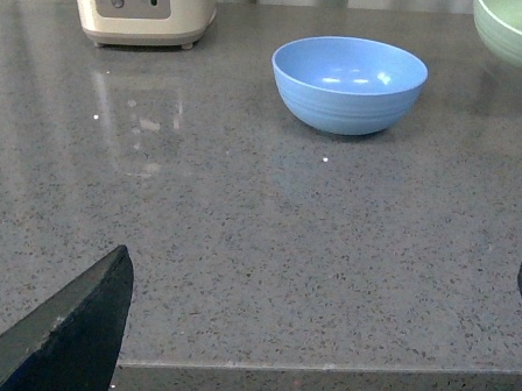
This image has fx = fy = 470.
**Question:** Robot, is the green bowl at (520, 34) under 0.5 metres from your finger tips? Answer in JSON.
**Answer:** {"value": true}

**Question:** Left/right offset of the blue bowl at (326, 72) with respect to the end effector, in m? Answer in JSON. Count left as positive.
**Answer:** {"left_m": -0.040}

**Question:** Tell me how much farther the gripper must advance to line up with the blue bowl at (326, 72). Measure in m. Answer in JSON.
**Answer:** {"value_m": 0.371}

